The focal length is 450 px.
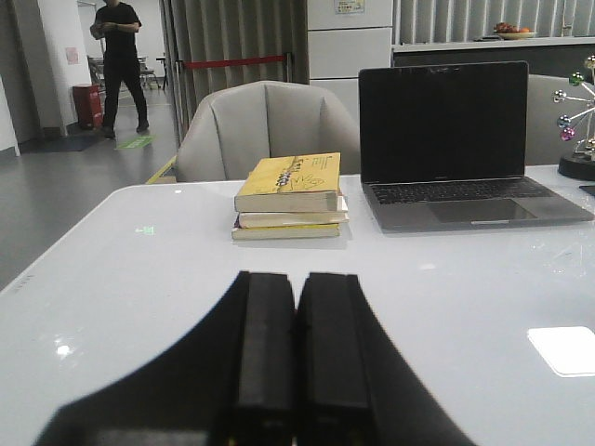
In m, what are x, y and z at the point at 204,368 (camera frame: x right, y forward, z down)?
(-0.016, 0.077, 0.028)

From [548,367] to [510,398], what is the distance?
0.181 feet

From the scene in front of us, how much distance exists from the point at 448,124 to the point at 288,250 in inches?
15.90

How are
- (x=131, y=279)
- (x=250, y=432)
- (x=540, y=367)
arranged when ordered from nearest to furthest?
(x=250, y=432) < (x=540, y=367) < (x=131, y=279)

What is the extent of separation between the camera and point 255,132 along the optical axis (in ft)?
3.907

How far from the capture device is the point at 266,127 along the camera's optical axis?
1.207 meters

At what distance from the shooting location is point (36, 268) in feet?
1.962

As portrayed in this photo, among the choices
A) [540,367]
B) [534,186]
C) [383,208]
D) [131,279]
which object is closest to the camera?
[540,367]

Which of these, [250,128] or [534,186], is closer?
[534,186]

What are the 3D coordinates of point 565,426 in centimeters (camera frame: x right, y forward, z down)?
(18.8, 32.3, 15.8)

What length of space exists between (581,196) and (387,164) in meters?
0.317

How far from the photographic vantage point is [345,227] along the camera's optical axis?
2.215ft

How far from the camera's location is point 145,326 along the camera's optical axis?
46.1cm

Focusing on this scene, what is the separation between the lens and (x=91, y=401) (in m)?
0.065

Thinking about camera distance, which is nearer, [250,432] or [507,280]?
[250,432]

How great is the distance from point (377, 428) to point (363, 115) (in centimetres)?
77.2

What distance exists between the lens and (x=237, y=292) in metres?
0.108

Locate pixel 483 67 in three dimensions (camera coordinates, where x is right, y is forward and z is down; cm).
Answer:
(32.3, 79.9, -23.5)

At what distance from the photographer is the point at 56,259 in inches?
24.44

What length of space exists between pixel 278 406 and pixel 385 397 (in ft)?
0.056

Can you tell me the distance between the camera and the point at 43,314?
0.493 m

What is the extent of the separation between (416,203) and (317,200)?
0.617ft

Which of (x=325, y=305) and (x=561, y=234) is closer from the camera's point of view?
(x=325, y=305)
